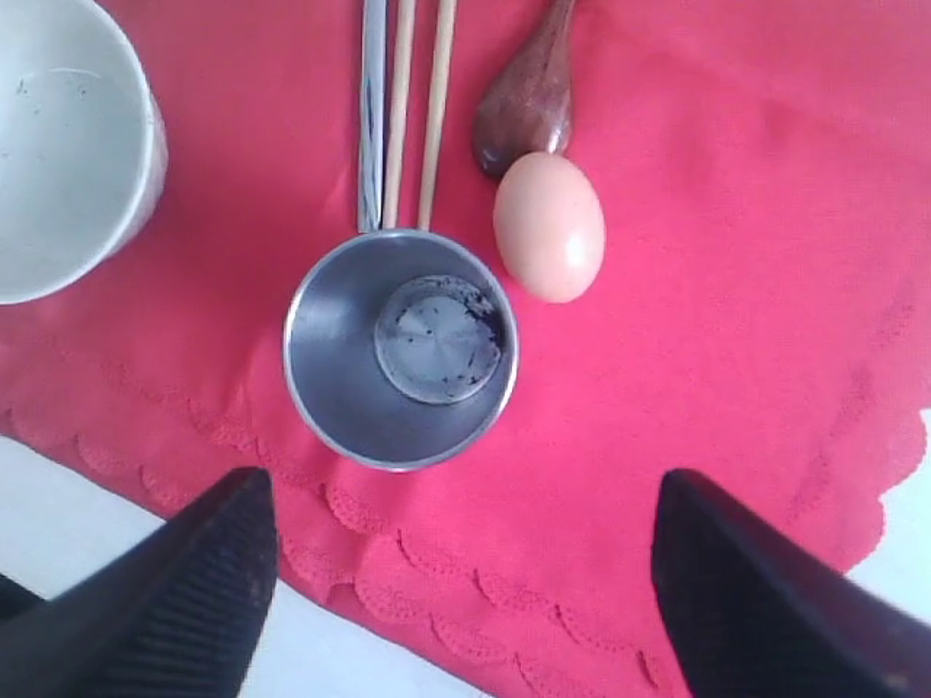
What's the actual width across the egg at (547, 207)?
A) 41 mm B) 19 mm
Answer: A) 41 mm
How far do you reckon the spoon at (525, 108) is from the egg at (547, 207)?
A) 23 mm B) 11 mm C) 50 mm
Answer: C) 50 mm
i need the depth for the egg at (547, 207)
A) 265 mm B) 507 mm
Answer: A) 265 mm
